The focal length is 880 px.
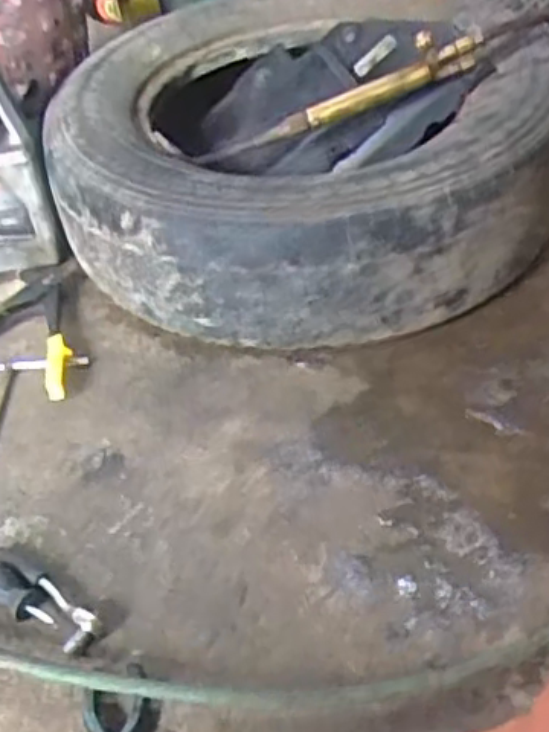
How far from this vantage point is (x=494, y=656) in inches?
27.65

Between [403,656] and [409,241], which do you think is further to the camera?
[409,241]

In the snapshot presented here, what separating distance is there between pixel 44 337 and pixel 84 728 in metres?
0.511

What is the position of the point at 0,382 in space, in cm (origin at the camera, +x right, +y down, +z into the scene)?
(-31.8, 2.0, 102.1)

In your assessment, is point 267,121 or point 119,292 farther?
point 267,121

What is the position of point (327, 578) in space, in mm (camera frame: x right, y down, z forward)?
(48, 195, 792)

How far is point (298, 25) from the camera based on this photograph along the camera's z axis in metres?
1.304

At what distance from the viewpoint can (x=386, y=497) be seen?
86.2cm

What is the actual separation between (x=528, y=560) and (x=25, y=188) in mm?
731

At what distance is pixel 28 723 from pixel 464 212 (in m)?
0.660

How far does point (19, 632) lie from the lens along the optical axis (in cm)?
77.1

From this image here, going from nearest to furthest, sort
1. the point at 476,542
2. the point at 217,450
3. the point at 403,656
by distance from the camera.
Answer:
the point at 403,656
the point at 476,542
the point at 217,450

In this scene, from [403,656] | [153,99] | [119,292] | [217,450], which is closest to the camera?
[403,656]

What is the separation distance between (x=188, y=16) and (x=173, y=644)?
876 mm

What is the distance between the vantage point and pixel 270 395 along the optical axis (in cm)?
98.8

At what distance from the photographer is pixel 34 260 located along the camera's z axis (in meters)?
1.165

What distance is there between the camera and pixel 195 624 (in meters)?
0.764

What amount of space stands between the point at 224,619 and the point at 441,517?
23.1 centimetres

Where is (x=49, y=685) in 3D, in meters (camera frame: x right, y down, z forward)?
(-0.193, 0.275, 0.731)

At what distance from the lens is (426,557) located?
2.624 feet

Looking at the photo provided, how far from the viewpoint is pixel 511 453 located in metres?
0.894

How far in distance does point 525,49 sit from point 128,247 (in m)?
0.559

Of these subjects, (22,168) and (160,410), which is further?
(22,168)
